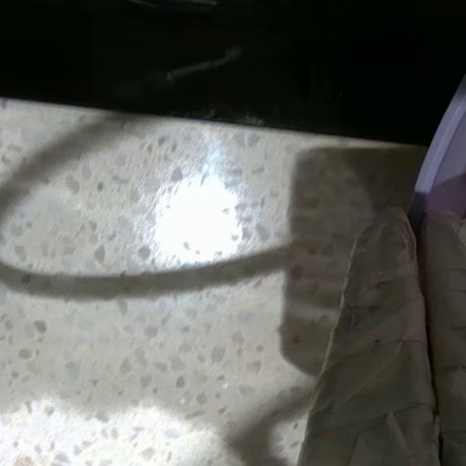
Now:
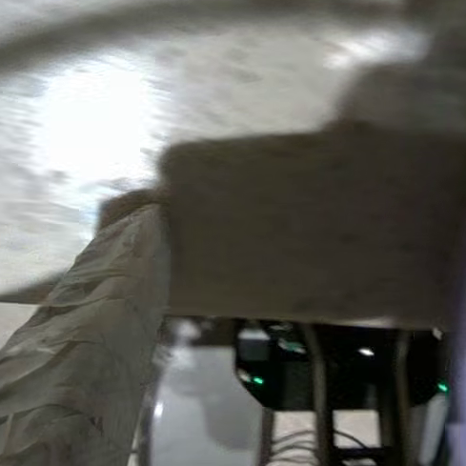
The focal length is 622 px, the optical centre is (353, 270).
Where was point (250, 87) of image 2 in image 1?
out of view
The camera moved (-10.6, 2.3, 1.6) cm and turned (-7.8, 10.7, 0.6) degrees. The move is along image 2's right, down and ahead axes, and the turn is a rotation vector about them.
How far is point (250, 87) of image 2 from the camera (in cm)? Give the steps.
Same point in image 1: out of view, so can't triangulate
Depth by eye ~ 11.6 cm
